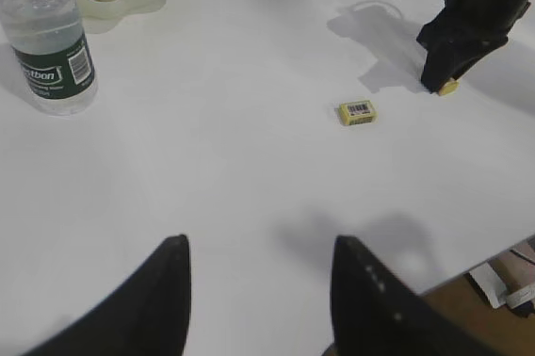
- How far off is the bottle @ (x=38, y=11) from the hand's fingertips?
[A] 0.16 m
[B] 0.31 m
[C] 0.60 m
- [B]
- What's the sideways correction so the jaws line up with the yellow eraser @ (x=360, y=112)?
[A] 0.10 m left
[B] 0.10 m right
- [B]
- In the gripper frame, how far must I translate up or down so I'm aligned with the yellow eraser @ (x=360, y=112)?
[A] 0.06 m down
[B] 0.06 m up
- [A]
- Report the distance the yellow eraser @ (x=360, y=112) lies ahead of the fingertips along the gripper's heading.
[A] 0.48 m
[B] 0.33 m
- [B]
